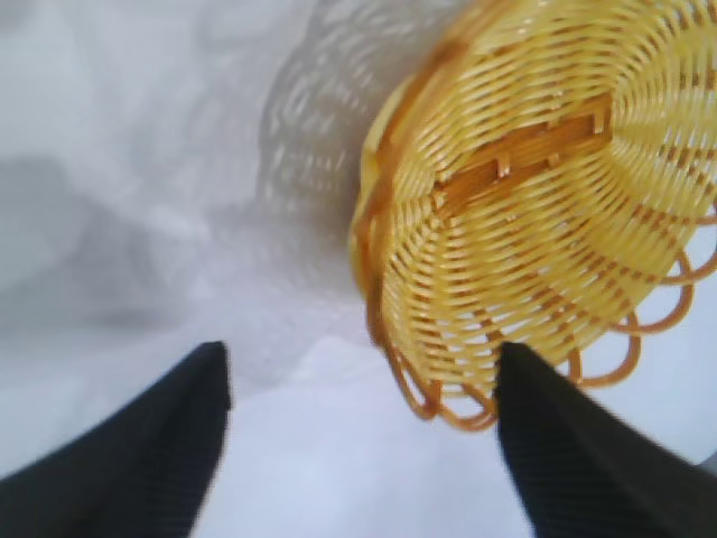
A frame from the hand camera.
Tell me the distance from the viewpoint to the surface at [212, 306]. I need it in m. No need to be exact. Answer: Around 0.16 meters.
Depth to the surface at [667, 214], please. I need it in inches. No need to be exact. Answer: I'd estimate 8 inches.
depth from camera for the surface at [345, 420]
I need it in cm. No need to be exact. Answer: That's 20 centimeters.
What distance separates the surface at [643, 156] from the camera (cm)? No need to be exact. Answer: 20 centimeters from the camera.
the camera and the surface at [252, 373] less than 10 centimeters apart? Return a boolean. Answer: False
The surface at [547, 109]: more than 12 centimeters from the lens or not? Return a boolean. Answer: True
